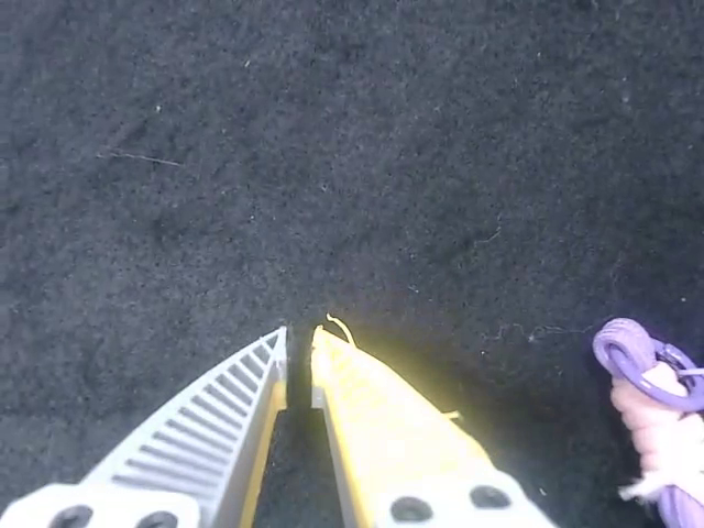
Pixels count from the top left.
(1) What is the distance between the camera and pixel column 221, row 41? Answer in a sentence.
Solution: From the lens, pixel column 221, row 41 is about 14.2 cm away.
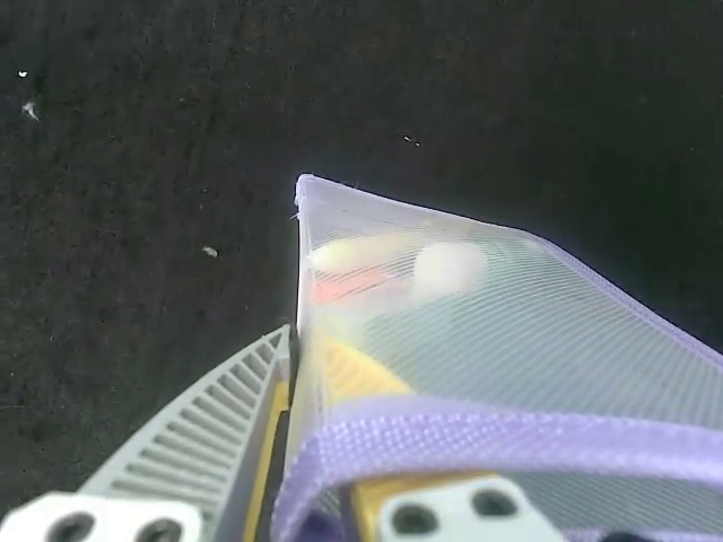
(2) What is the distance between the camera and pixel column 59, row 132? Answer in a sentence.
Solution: From the lens, pixel column 59, row 132 is about 25.3 cm away.
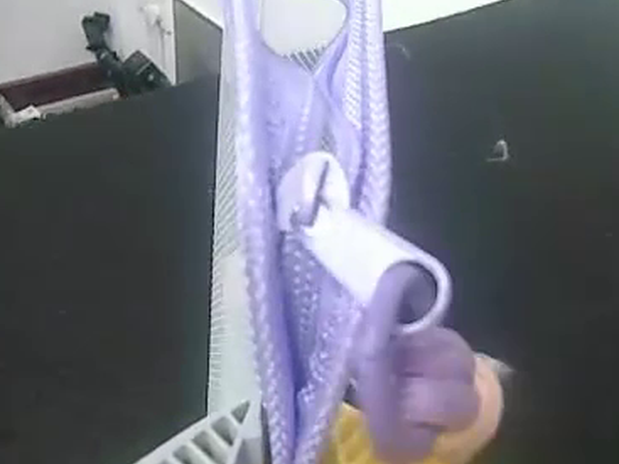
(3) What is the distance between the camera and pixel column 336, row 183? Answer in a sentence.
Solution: From the lens, pixel column 336, row 183 is about 11.7 cm away.
